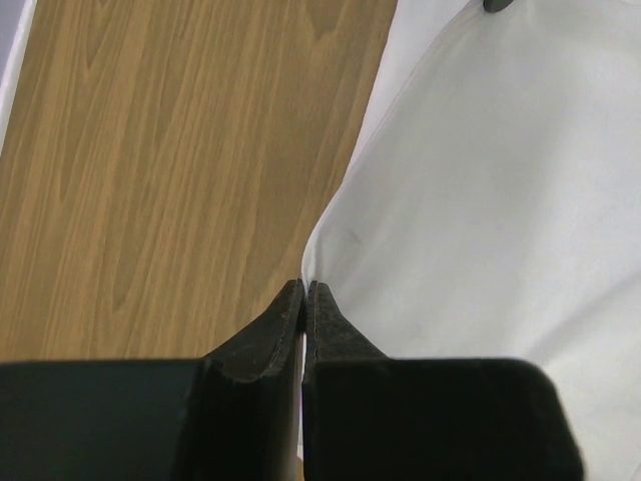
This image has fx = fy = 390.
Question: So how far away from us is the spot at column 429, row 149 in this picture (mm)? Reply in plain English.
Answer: The camera is separated from the spot at column 429, row 149 by 205 mm.

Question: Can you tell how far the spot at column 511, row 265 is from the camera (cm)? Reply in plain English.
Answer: The z-distance from the camera to the spot at column 511, row 265 is 19.8 cm.

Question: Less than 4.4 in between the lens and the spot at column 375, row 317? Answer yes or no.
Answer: No

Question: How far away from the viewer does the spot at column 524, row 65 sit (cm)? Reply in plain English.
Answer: From the lens, the spot at column 524, row 65 is about 19.5 cm away.

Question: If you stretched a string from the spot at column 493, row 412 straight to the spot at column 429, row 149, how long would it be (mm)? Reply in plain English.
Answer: distance from the spot at column 493, row 412 to the spot at column 429, row 149 is roughly 189 mm

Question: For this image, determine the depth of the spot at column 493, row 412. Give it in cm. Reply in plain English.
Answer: The z-distance from the camera to the spot at column 493, row 412 is 3.1 cm.

